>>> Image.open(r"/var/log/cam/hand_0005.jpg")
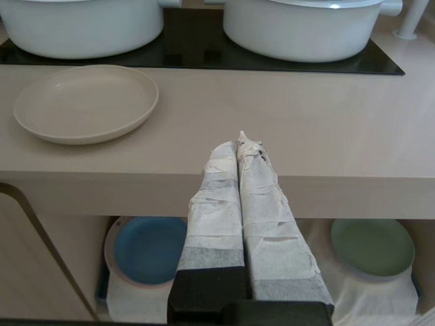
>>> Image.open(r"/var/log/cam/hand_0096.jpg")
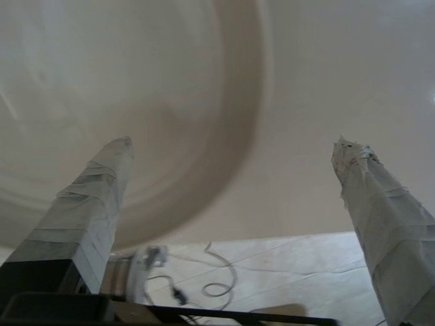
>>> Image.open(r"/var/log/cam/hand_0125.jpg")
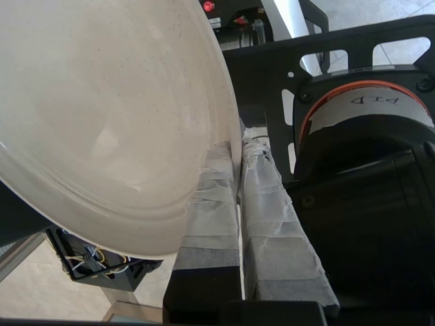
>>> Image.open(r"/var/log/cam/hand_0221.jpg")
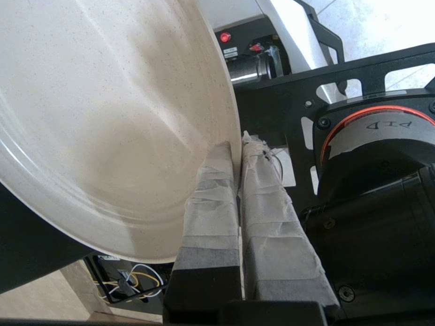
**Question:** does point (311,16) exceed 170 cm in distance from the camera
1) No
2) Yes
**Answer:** 1

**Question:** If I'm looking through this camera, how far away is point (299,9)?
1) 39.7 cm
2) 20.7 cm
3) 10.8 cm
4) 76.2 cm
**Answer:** 4

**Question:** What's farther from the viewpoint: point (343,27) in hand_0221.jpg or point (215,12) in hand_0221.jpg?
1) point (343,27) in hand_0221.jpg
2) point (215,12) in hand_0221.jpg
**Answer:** 1

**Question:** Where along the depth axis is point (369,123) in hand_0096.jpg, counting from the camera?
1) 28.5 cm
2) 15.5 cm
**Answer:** 2

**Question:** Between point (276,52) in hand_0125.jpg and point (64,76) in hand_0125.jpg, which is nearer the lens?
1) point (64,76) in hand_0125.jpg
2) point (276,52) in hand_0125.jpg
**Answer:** 1

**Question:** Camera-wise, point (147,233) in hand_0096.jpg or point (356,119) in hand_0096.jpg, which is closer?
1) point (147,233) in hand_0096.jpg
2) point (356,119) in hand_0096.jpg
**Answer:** 2

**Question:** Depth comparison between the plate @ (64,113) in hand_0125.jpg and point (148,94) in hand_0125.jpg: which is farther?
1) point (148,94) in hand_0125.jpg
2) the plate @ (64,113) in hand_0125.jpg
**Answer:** 2

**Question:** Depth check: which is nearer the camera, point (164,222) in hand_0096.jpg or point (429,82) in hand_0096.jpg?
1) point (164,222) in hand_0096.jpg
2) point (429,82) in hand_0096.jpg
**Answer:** 2

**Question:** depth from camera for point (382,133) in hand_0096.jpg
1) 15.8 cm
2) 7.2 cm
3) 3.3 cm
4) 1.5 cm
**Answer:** 1

